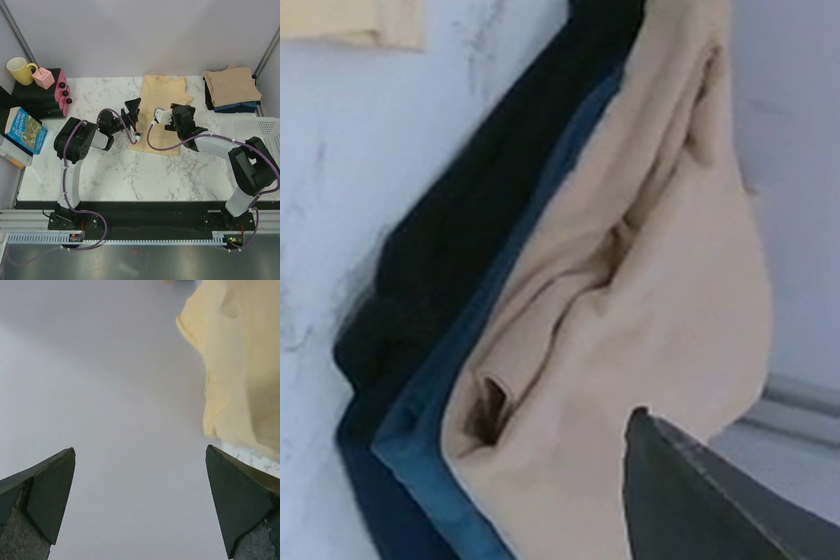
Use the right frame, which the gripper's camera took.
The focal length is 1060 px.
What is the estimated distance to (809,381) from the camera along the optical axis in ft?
2.112

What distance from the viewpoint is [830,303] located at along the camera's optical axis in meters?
0.589

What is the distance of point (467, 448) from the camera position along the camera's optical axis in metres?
0.339

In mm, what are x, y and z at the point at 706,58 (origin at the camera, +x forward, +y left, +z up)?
(426, -56, 87)

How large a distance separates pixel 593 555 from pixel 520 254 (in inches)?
5.13

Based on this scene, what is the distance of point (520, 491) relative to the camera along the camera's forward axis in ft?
1.179

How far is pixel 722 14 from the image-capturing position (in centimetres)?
43.3

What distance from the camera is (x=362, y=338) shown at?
355mm

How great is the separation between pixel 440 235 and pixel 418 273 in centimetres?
1.9

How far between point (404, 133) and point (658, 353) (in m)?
0.139

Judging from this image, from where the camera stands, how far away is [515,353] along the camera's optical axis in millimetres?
350

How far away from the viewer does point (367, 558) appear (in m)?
0.403

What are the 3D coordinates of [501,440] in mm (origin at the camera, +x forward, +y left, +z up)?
(338, 19, -51)

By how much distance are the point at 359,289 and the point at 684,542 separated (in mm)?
253

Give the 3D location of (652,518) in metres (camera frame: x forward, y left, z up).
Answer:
(0.133, -0.011, -0.030)

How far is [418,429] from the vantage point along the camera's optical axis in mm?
349

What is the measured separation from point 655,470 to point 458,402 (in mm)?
215
